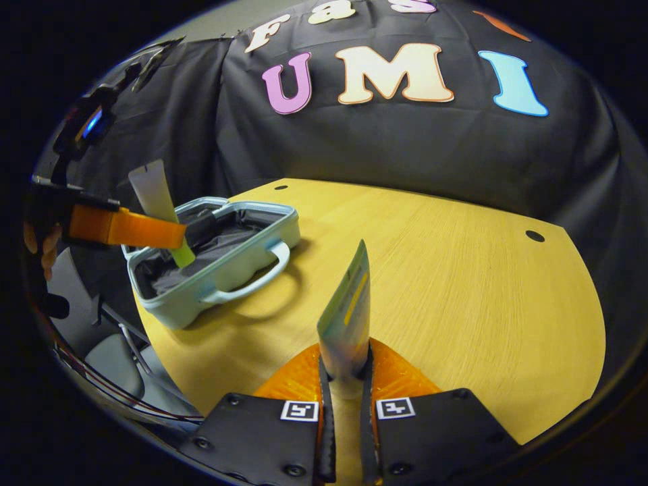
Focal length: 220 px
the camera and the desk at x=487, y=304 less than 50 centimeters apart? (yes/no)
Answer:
Yes
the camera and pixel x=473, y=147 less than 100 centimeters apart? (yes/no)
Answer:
Yes
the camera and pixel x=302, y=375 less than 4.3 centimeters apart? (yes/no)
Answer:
No
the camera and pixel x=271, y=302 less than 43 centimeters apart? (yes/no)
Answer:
Yes
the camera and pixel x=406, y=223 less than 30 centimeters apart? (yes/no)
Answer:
No
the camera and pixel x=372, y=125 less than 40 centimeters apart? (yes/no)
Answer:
No
